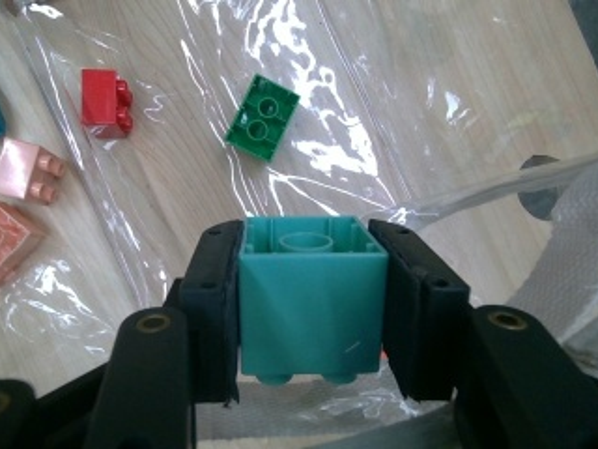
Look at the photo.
> Need the closer of the spot at <217, 358> and the spot at <49, 128> to the camera.
The spot at <217, 358> is closer.
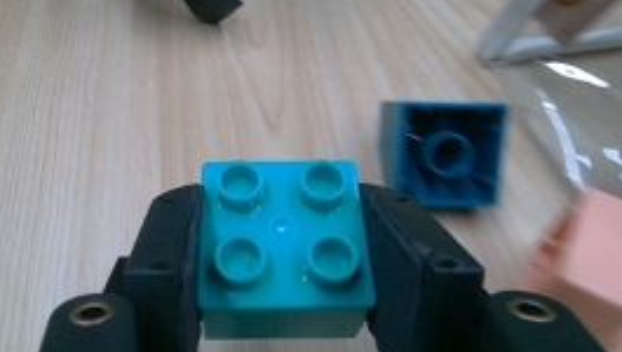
> Need the closer of the spot at <76, 41> and the spot at <376, 252> to the camera.
The spot at <376, 252> is closer.
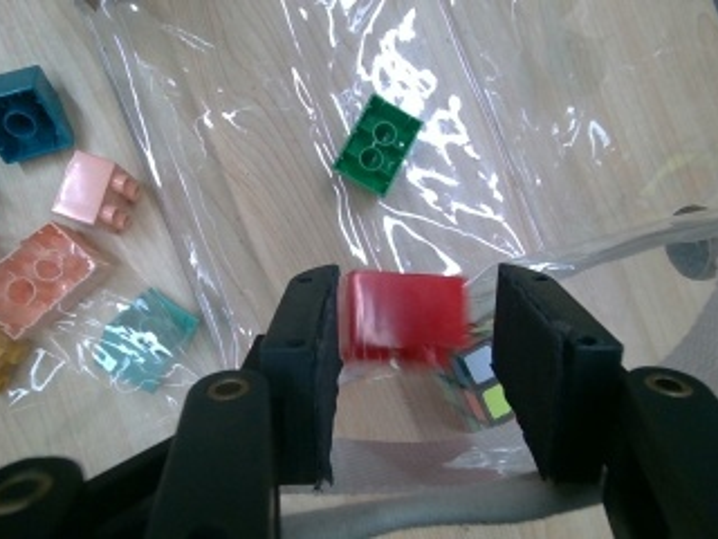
> Need the closer of the spot at <189, 209> and the spot at <685, 30> to the camera.
The spot at <189, 209> is closer.
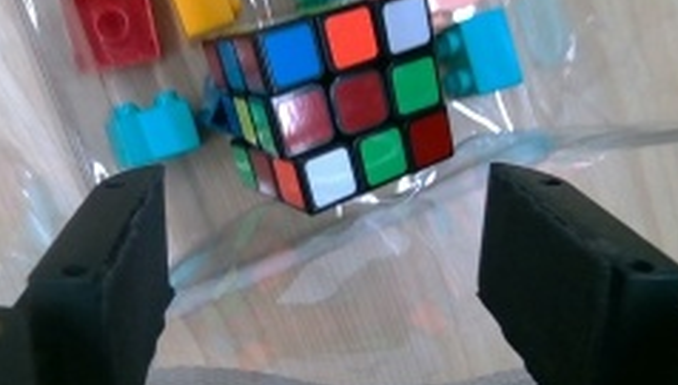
> Need the closer of the spot at <368, 309> and the spot at <252, 115> to the camera.
The spot at <252, 115> is closer.
